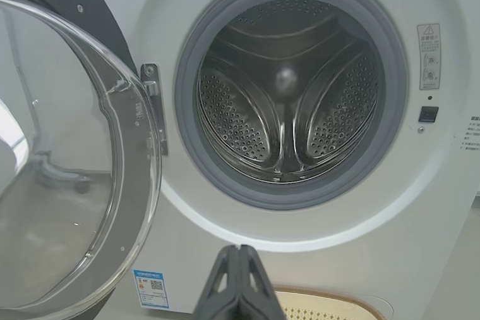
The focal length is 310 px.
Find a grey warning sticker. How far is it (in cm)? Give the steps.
Pixel: (429, 57)
Edge pixels: (428, 24), (431, 89)
Size in pixels = √((431 − 428)² + (89 − 24)²) = 65 px
Actual size ≈ 7.8 cm
Depth = focal length × actual size ÷ size in pixels = 310 × 7.8 ÷ 65 = 37.2 cm
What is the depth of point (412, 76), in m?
0.403
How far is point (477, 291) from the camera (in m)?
0.768
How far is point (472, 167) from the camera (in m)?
0.430
